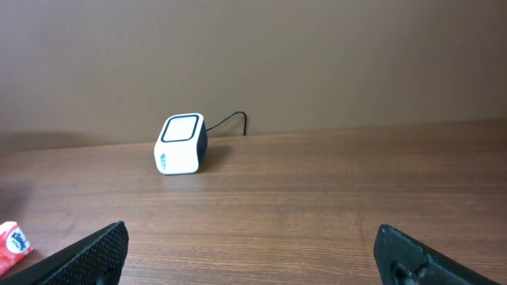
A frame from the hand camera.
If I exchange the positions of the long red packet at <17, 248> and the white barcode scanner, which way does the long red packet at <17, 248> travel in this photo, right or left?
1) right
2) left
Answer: 1
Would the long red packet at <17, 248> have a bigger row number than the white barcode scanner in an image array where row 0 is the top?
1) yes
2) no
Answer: 1
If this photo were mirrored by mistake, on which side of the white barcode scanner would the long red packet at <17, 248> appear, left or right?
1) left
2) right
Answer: 2
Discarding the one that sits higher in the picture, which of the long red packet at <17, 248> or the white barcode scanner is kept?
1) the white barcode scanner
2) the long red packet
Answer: 2
